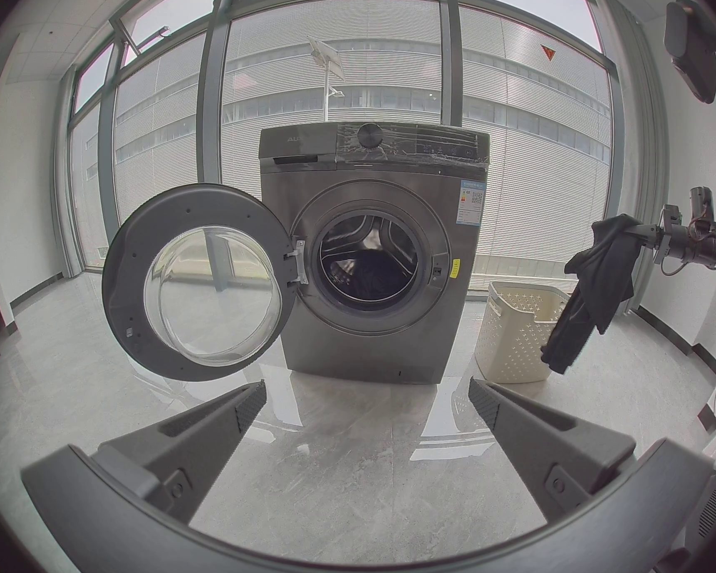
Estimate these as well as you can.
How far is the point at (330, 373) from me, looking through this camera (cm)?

78.1 cm

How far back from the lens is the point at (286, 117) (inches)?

41.8 in

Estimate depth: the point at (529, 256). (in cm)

126.7 cm

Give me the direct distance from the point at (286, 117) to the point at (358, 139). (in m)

1.032 m

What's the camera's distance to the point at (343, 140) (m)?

0.444 m

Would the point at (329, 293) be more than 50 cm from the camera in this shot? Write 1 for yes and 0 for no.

1

